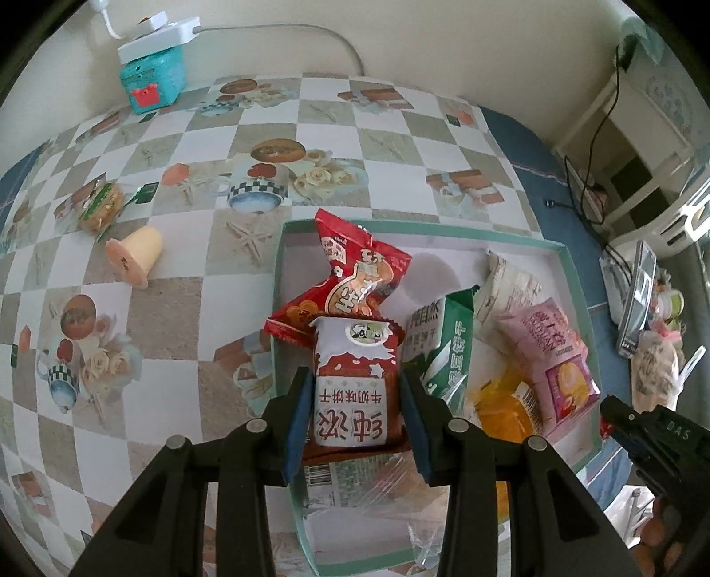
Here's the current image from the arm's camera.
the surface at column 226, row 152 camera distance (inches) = 8.4
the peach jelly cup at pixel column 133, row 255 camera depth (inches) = 5.3
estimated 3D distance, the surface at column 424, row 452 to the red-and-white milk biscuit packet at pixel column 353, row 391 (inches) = 1.8
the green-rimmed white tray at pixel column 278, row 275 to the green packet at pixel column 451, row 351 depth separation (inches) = 1.1
